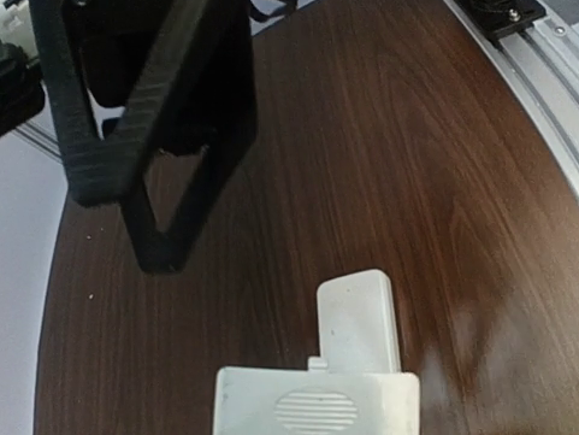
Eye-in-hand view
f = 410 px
Could you estimate how much farther the spot at <501, 107> is from the camera than the spot at <542, 186>? (in inches) -> 1.8
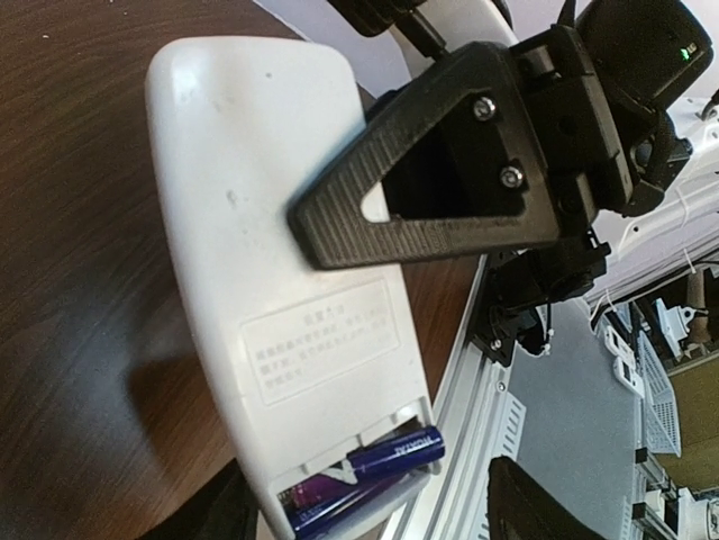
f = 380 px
Could you estimate how much farther the spot at <196, 431> is from the camera than the spot at <649, 15>? (in inches) -> 4.2
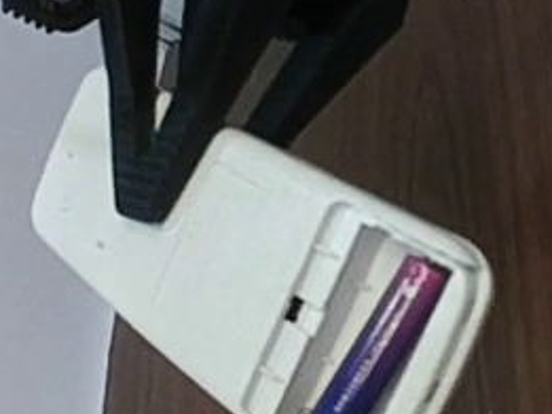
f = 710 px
Could you estimate how much farther the spot at <51, 389> is from the camera than the spot at <538, 134>? (in inches) -> 14.1
